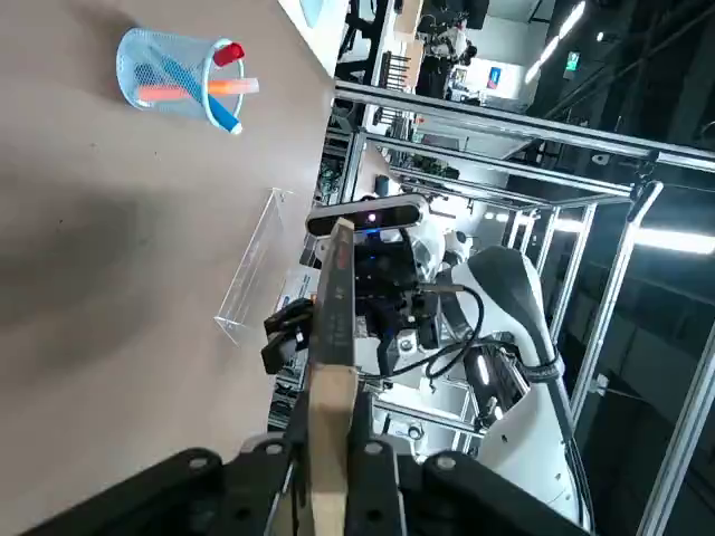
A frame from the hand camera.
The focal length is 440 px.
<question>What's the z-distance of pixel x=232, y=204 from the camera?</question>
<answer>77.0 cm</answer>
<question>What's the z-distance of pixel x=86, y=319 from the camera?</question>
<answer>47.6 cm</answer>
<question>What's the z-distance of pixel x=418, y=103 from the camera?</question>
<answer>116.7 cm</answer>
<question>What's the z-distance of pixel x=101, y=374 from the camera?</question>
<answer>52.2 cm</answer>
<question>What's the z-distance of pixel x=182, y=96 from the camera?</question>
<answer>45.7 cm</answer>
